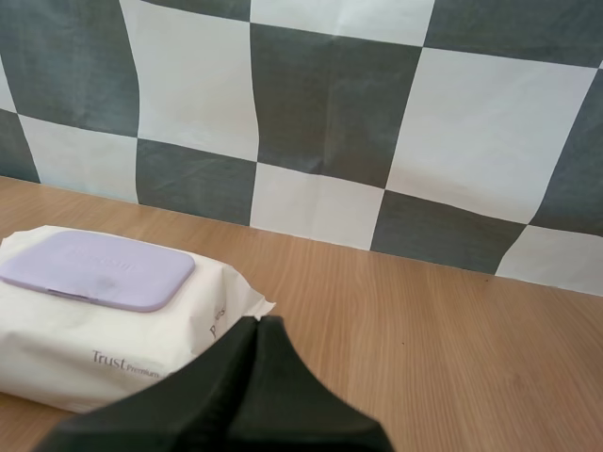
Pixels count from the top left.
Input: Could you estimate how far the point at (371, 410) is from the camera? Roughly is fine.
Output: 10 in
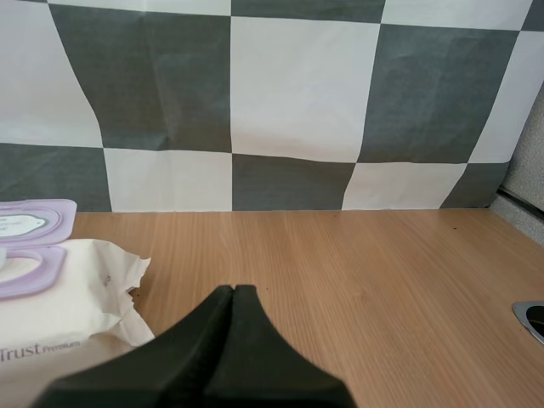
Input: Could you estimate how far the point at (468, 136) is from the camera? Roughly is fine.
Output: 16 in
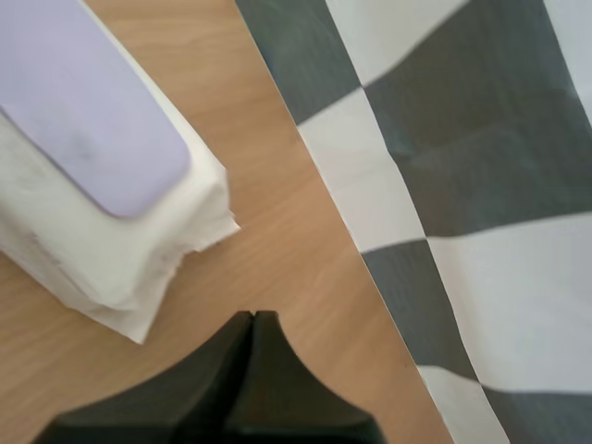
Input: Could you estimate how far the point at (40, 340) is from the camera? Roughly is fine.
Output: 8 in
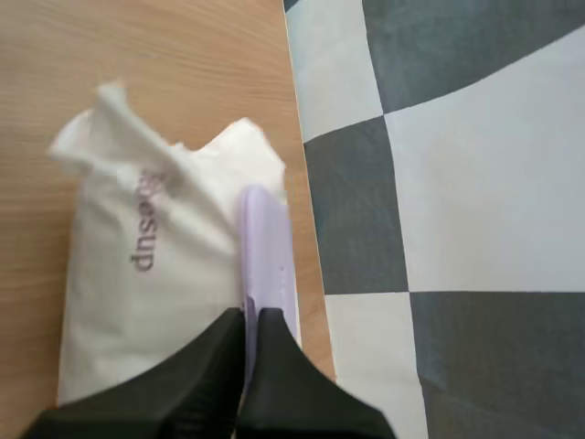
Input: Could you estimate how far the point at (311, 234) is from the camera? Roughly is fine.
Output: 14 in
